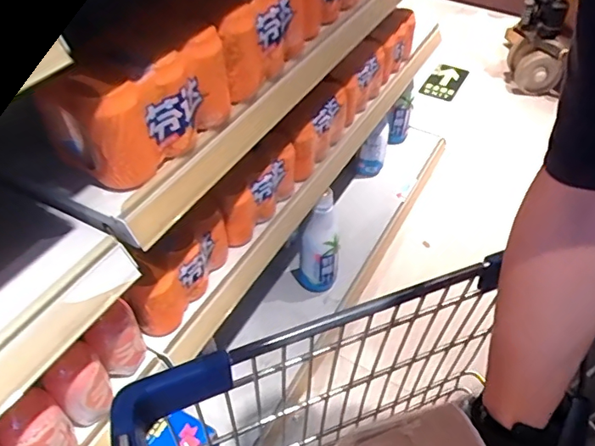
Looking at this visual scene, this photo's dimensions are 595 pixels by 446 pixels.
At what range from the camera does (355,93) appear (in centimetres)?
106.3

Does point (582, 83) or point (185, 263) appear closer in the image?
point (582, 83)

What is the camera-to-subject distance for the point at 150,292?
672 mm

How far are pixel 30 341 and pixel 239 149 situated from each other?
0.32 metres

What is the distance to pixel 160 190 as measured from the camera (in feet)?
1.83

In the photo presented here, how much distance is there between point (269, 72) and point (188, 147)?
6.66 inches

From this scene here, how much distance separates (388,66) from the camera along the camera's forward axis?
117.3 centimetres

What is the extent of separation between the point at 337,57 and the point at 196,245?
1.268 ft

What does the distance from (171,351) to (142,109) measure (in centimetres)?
37.3

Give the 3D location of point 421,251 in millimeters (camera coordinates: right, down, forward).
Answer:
(381, 87, 1572)

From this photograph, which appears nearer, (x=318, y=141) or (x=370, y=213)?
(x=318, y=141)

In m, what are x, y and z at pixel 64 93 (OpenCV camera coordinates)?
(-0.216, -0.120, 0.473)

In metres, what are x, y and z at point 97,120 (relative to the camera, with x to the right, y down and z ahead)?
(-0.195, -0.100, 0.498)

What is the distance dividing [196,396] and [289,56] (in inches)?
20.01

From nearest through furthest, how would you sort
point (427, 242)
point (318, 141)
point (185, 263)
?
1. point (185, 263)
2. point (318, 141)
3. point (427, 242)

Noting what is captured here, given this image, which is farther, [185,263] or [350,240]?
[350,240]

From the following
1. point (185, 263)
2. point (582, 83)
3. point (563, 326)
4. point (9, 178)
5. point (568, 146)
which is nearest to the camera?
point (582, 83)

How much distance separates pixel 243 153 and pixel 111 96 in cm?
21.7

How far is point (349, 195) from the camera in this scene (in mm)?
1490

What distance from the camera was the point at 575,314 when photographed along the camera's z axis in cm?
34.8

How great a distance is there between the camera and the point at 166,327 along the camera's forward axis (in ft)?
2.42

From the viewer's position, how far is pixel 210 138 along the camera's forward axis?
24.56 inches

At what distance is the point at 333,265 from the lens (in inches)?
46.42
